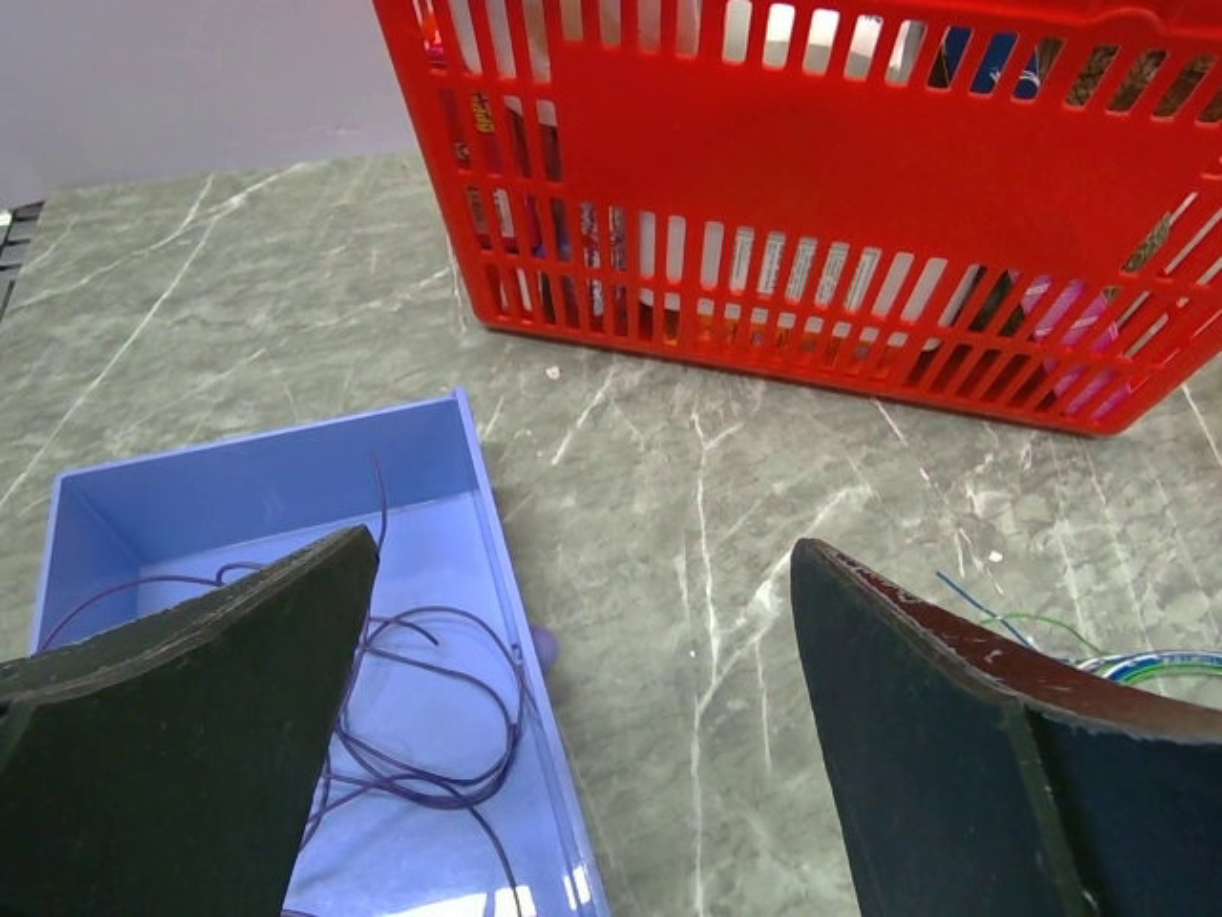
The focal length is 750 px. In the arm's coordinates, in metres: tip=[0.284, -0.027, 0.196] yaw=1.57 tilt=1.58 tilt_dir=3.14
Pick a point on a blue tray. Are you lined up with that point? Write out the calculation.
Blue tray: pixel (193, 511)
Spot straight below the gripper: (586, 813)
Gap right in the image ≈ -0.180 m
Gap up in the image ≈ 0.114 m
Image right, in the arm's axes = (cos(yaw), sin(yaw)) = (cos(1.57), sin(1.57)) = (0.001, 1.000)
Image up, in the arm's axes = (-sin(yaw), cos(yaw)) = (-1.000, 0.001)
Move = gap right × image right + gap up × image up = -0.180 × (0.001, 1.000) + 0.114 × (-1.000, 0.001) = (-0.114, -0.180) m
Target = tip + move = (0.284, -0.027) + (-0.114, -0.180) = (0.170, -0.207) m
Distance to move = √((-0.114)² + (-0.180)²) = 0.213 m
Lined up (within 0.02 m)? 0.213 ≥ 0.02, so no
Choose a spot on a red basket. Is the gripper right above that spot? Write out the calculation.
Red basket: pixel (909, 220)
Spot straight below the gripper: (586, 813)
Gap right in the image ≈ 0.138 m
Gap up in the image ≈ 0.212 m
Image right, in the arm's axes = (cos(yaw), sin(yaw)) = (cos(1.57), sin(1.57)) = (0.001, 1.000)
Image up, in the arm's axes = (-sin(yaw), cos(yaw)) = (-1.000, 0.001)
Move = gap right × image right + gap up × image up = 0.138 × (0.001, 1.000) + 0.212 × (-1.000, 0.001) = (-0.212, 0.138) m
Target = tip + move = (0.284, -0.027) + (-0.212, 0.138) = (0.072, 0.111) m
Distance to move = √((-0.212)² + 0.138²) = 0.253 m
Lined up (within 0.02 m)? 0.253 ≥ 0.02, so no
